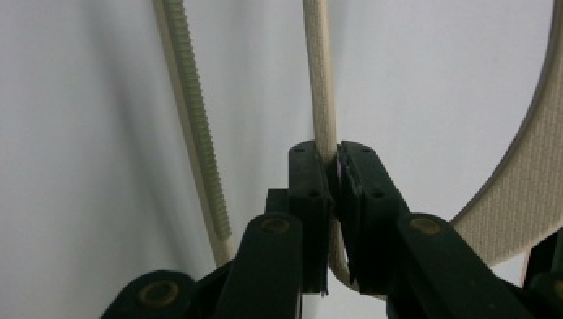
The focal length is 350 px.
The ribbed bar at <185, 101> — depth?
Seen from the camera, the ribbed bar at <185, 101> lies at a depth of 11.3 cm.

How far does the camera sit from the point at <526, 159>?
The distance between the lens and the point at <526, 159> is 8.7 cm.

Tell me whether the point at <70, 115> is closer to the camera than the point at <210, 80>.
Yes

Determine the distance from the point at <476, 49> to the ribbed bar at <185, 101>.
The straight-line distance between the point at <476, 49> and the ribbed bar at <185, 101> is 25.6 cm.

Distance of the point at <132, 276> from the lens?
As far as I can tell, the point at <132, 276> is 15.8 cm from the camera.

